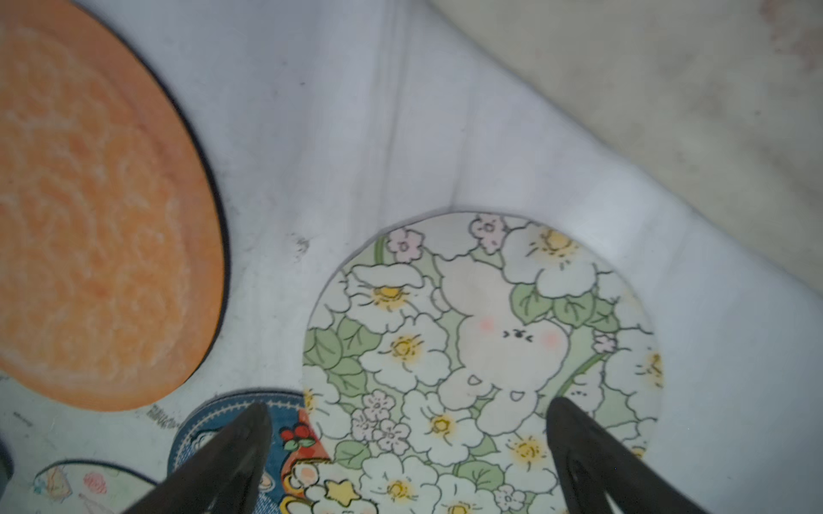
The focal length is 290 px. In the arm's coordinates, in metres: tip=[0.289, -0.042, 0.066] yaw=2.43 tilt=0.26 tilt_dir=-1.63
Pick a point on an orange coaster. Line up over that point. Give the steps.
Orange coaster: at (112, 261)
Spot straight below the gripper: (426, 327)
Error right in the picture ≈ -0.175 m
Error up in the picture ≈ 0.026 m
Picture right, in the arm's axes = (cos(yaw), sin(yaw)) = (cos(2.43), sin(2.43)) = (-0.757, 0.653)
Picture up, in the arm's axes = (-sin(yaw), cos(yaw)) = (-0.653, -0.757)
Move = error right × picture right + error up × picture up = -0.175 × (-0.757, 0.653) + 0.026 × (-0.653, -0.757) = (0.115, -0.134) m
New position = tip + move = (0.289, -0.042) + (0.115, -0.134) = (0.404, -0.176) m
Distance to move = √(0.115² + (-0.134)²) = 0.177 m
Lined up to begin with (within 0.02 m)? 0.177 ≥ 0.02, so no
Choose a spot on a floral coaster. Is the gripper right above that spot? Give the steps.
Floral coaster: at (476, 318)
Spot straight below the gripper: (426, 327)
Error right in the picture ≈ 0.025 m
Error up in the picture ≈ 0.006 m
Picture right, in the arm's axes = (cos(yaw), sin(yaw)) = (cos(2.43), sin(2.43)) = (-0.757, 0.653)
Picture up, in the arm's axes = (-sin(yaw), cos(yaw)) = (-0.653, -0.757)
Move = error right × picture right + error up × picture up = 0.025 × (-0.757, 0.653) + 0.006 × (-0.653, -0.757) = (-0.023, 0.012) m
New position = tip + move = (0.289, -0.042) + (-0.023, 0.012) = (0.266, -0.030) m
Distance to move = √((-0.023)² + 0.012²) = 0.026 m
Lined up (within 0.02 m)? 0.026 ≥ 0.02, so no
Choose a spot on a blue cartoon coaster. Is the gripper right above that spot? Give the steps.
Blue cartoon coaster: at (295, 446)
Spot straight below the gripper: (426, 327)
Error right in the picture ≈ -0.079 m
Error up in the picture ≈ -0.084 m
Picture right, in the arm's axes = (cos(yaw), sin(yaw)) = (cos(2.43), sin(2.43)) = (-0.757, 0.653)
Picture up, in the arm's axes = (-sin(yaw), cos(yaw)) = (-0.653, -0.757)
Move = error right × picture right + error up × picture up = -0.079 × (-0.757, 0.653) + (-0.084) × (-0.653, -0.757) = (0.115, 0.012) m
New position = tip + move = (0.289, -0.042) + (0.115, 0.012) = (0.404, -0.030) m
Distance to move = √(0.115² + 0.012²) = 0.116 m
Lined up (within 0.02 m)? 0.116 ≥ 0.02, so no
